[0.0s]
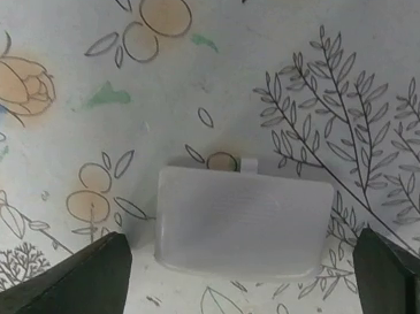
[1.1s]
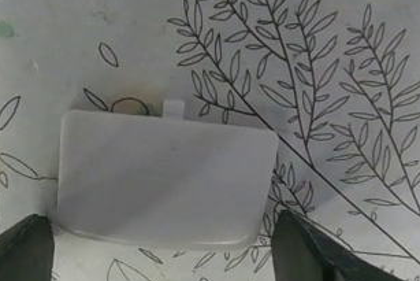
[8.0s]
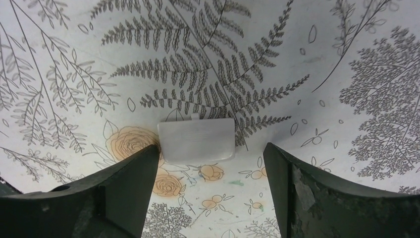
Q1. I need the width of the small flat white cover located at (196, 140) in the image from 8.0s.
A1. 51 mm

